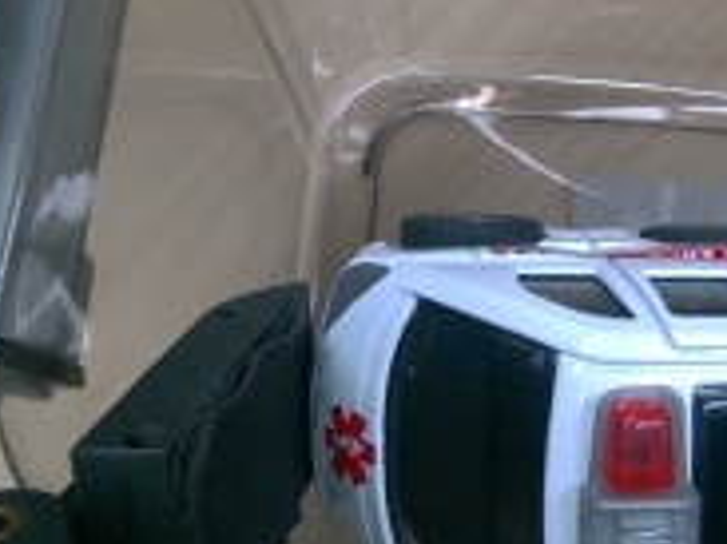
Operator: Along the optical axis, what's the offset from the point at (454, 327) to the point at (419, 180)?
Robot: About 16.6 cm
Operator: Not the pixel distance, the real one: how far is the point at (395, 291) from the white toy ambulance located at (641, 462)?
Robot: About 2.9 cm
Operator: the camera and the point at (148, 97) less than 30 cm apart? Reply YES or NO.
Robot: YES
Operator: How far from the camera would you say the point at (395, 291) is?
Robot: About 8.5 cm
